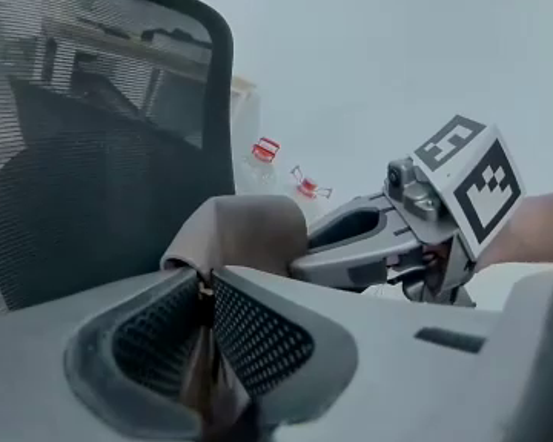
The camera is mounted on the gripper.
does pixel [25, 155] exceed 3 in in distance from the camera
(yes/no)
Yes
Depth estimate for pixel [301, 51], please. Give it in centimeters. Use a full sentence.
In this image, the depth of pixel [301, 51] is roughly 96.2 cm.
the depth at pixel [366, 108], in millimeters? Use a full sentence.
Along the camera's viewing axis, pixel [366, 108] is 930 mm out.
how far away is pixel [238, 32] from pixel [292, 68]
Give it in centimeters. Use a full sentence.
The Euclidean distance from pixel [292, 68] to pixel [238, 32] measures 44.9 cm.
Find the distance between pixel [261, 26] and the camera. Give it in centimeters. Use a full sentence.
Measured from the camera, pixel [261, 26] is 99.8 cm away.
